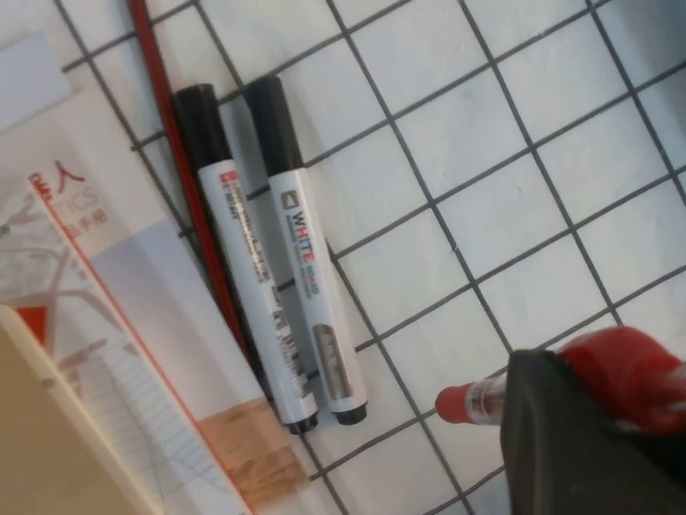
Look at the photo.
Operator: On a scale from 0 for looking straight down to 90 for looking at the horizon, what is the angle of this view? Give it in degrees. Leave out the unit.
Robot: 6
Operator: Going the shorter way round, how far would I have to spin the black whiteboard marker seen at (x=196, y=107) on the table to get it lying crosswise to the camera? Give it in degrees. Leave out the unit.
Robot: 72
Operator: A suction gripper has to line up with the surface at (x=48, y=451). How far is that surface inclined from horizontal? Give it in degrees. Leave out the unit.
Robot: 3
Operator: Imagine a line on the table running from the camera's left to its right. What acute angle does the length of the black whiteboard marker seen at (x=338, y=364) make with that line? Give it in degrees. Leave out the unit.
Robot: 75
